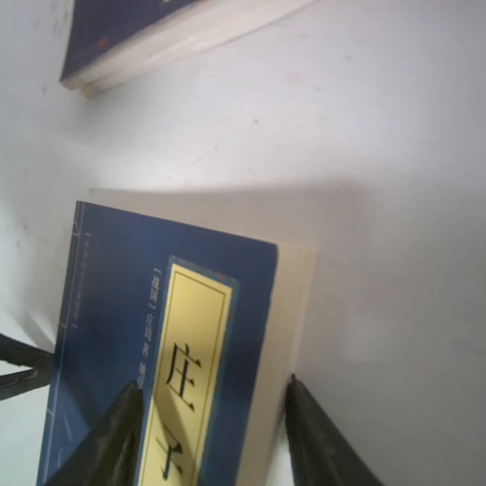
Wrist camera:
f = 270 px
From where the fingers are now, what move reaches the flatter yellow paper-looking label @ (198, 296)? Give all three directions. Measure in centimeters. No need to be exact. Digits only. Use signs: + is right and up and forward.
(+0, +3, +1)

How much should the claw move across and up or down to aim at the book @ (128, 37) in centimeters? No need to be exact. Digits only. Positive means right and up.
(-4, +11)

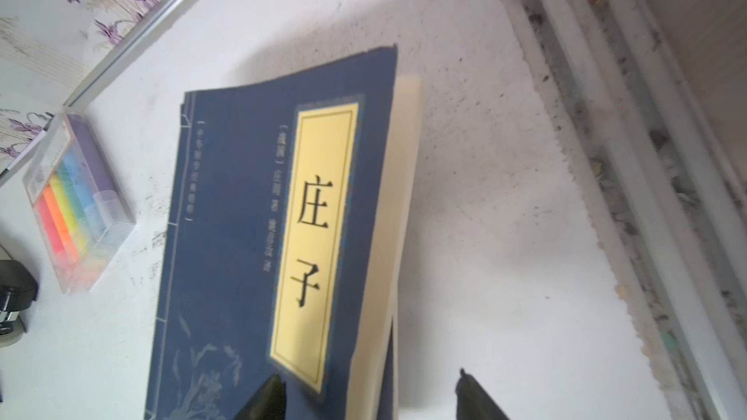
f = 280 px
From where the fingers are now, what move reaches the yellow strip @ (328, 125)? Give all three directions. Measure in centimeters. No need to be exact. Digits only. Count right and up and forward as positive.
(-1, +8, +4)

